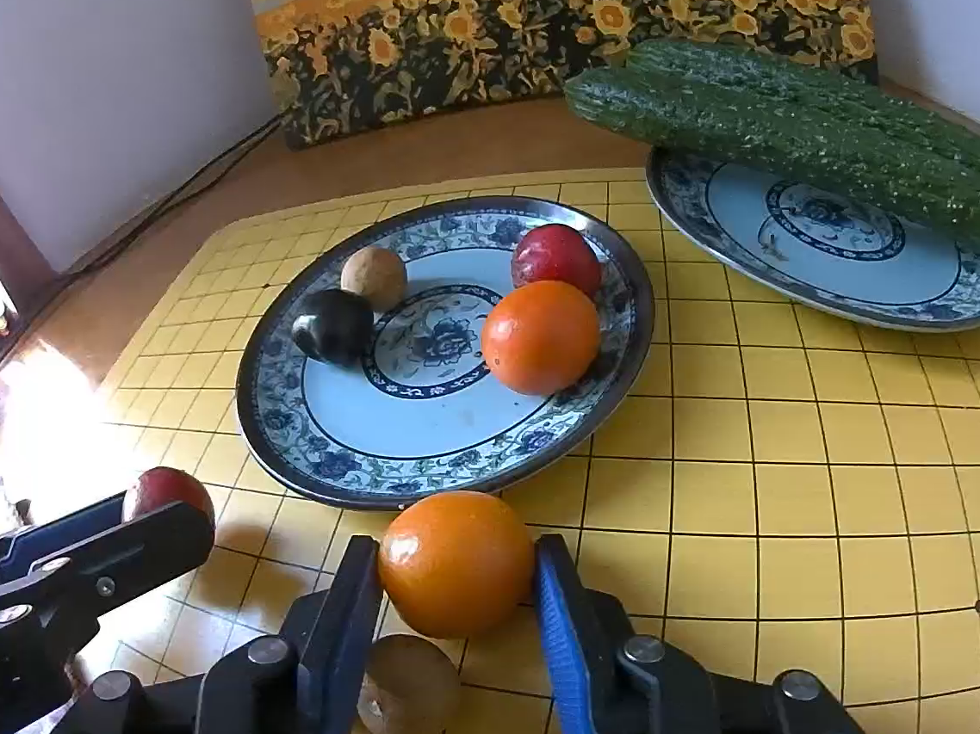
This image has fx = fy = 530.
1. Measure the width of the orange at (455, 564) from the image. Roughly is fine.
~3 centimeters
2. Depth estimate for the yellow grid-lined board, please. Roughly is fine.
~11 centimeters
3. Is the fruit plate at (407, 423) nearer the camera than the orange at (455, 564), or is it the reverse?
the orange
